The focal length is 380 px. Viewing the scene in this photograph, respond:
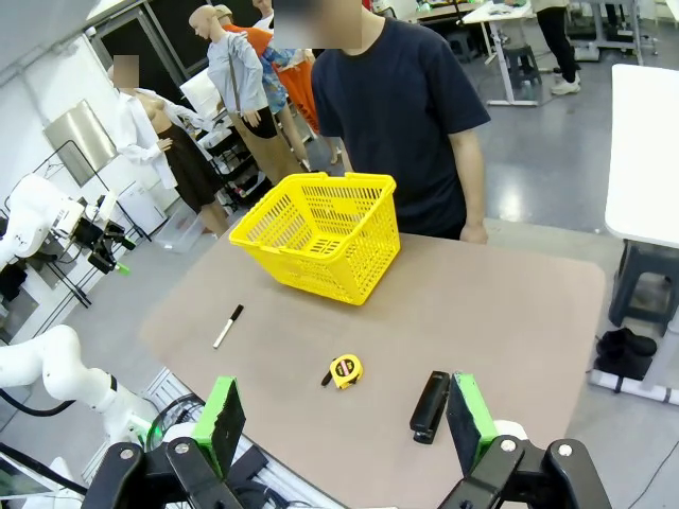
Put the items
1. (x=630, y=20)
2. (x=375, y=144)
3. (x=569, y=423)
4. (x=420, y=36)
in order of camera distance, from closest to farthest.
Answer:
(x=569, y=423) → (x=420, y=36) → (x=375, y=144) → (x=630, y=20)

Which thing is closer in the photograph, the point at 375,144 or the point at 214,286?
the point at 375,144

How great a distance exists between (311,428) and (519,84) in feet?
12.974

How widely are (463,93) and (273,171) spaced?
1793 millimetres

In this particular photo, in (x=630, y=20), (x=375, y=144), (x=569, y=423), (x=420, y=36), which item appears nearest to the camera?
(x=569, y=423)

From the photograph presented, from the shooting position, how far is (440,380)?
0.594 metres

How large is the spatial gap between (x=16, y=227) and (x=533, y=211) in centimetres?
241.5

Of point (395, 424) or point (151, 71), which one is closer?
point (395, 424)

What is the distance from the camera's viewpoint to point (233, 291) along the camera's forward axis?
3.481ft

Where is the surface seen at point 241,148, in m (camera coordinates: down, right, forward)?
(-1.018, -0.877, 3.233)

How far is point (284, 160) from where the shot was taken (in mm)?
2386

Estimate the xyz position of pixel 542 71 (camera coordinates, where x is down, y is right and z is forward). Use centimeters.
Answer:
(-204.4, 215.4, 333.0)

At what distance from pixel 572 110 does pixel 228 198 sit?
3.193 meters

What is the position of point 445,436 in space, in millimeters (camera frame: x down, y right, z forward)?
(276, 168, 556)

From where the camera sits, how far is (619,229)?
2.274ft

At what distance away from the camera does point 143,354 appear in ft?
8.305

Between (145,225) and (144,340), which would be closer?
(144,340)

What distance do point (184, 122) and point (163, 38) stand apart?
196.0 cm

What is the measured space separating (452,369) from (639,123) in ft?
3.341

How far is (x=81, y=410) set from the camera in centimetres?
235.1

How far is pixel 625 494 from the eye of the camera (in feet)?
2.998

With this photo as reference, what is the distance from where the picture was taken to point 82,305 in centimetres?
356.2

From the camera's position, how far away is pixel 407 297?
2.614 ft
